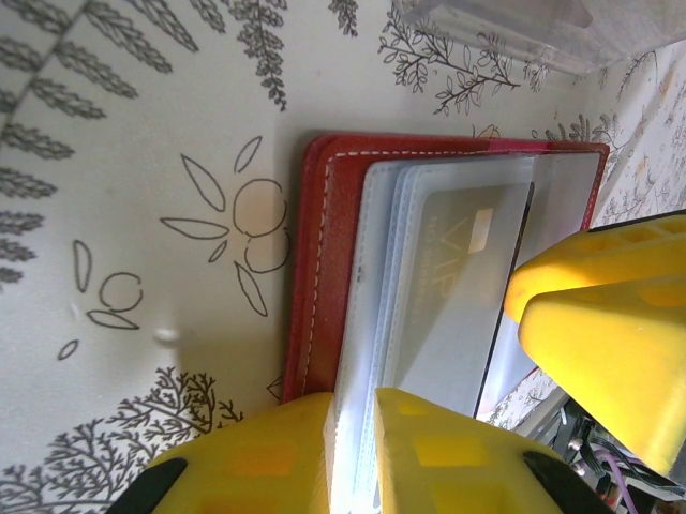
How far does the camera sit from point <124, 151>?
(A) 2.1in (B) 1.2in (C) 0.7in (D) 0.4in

A

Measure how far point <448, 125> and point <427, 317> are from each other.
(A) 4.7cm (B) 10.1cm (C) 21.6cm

A

